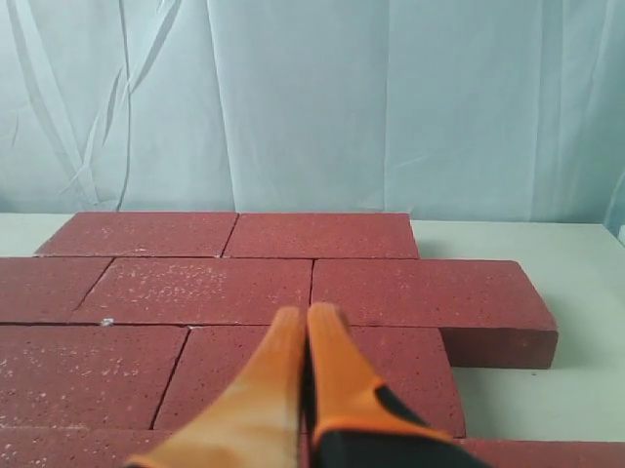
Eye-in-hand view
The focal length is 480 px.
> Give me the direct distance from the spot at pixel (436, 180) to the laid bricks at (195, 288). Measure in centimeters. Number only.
41.0
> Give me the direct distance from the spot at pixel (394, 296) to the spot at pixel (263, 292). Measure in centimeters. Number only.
14.0
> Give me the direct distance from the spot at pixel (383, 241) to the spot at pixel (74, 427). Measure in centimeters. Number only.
38.4
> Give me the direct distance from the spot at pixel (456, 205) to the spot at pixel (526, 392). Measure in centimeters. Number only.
35.5
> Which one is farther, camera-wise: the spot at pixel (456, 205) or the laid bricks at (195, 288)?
spot at pixel (456, 205)
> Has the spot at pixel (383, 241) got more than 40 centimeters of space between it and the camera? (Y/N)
Y.
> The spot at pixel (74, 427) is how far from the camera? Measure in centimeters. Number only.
37.4
